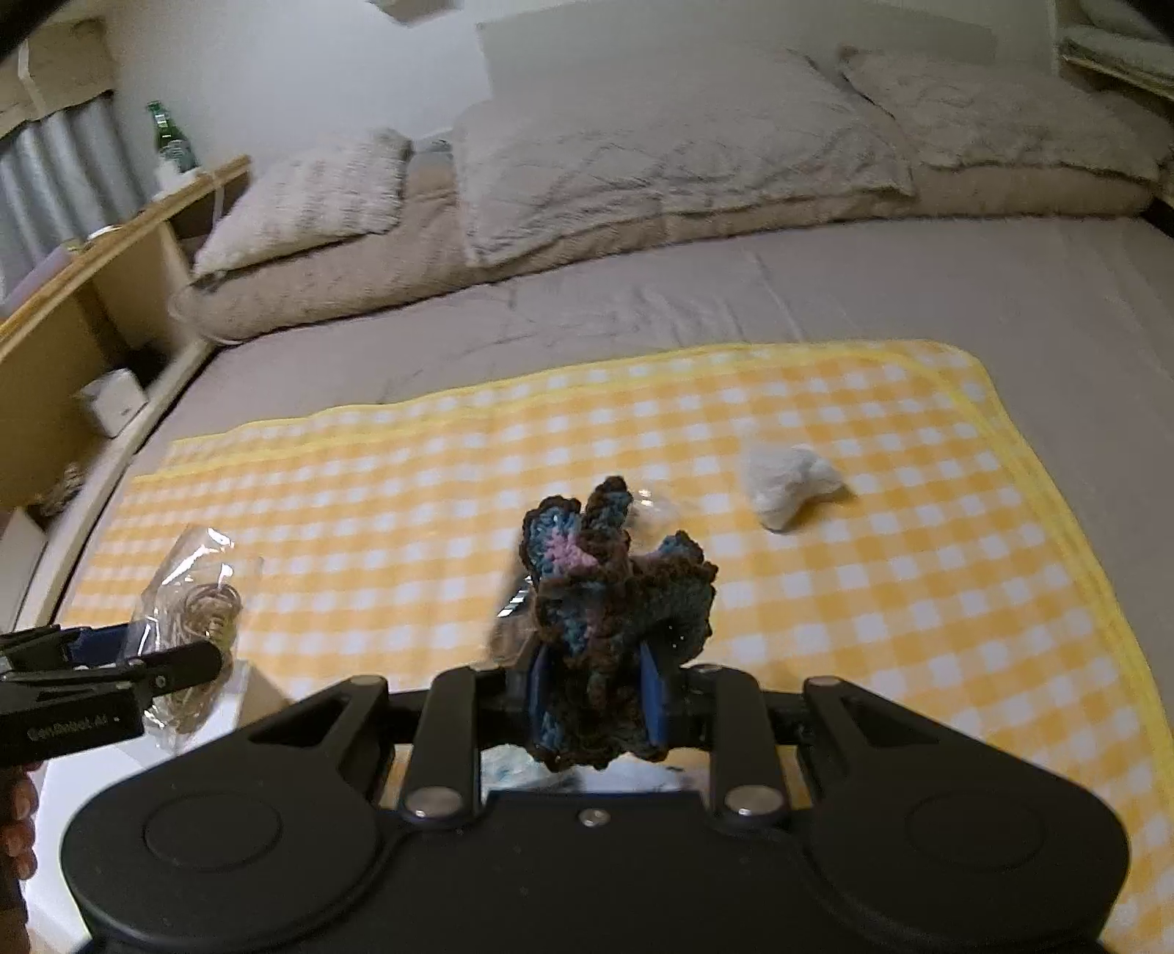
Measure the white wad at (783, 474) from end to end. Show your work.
True size ≈ 5.4 cm
Endpoints: (759, 440), (805, 505)
Size in pixels = √((805 − 759)² + (505 − 440)²) = 80 px
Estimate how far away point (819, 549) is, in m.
0.342
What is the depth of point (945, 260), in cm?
57.2
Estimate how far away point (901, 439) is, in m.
0.391
